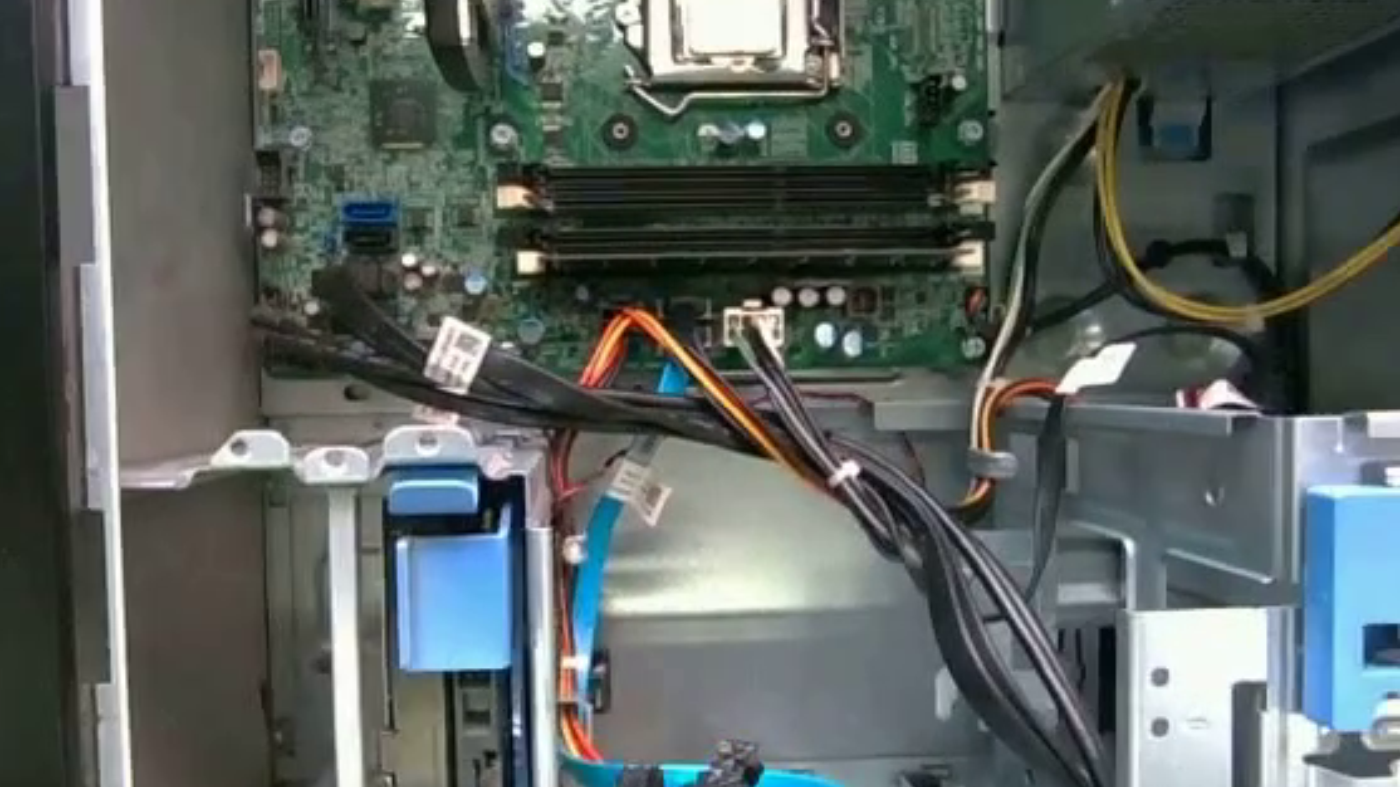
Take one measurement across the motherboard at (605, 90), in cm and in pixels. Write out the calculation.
Physical size ≈ 24.2 cm
Edges: (257, 90), (986, 90)
Apparent size = 986 - 257 = 729 px
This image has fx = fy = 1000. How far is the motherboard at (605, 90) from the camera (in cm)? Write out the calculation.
Depth = focal length * physical size / apparent size = 1000 * 24.2 / 729 = 33.2 cm
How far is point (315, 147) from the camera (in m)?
0.33
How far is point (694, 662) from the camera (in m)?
0.35
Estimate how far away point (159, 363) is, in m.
0.25
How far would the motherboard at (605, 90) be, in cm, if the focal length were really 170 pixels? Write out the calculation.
Depth = focal length * physical size / apparent size = 170 * 24.2 / 729 = 5.6 cm
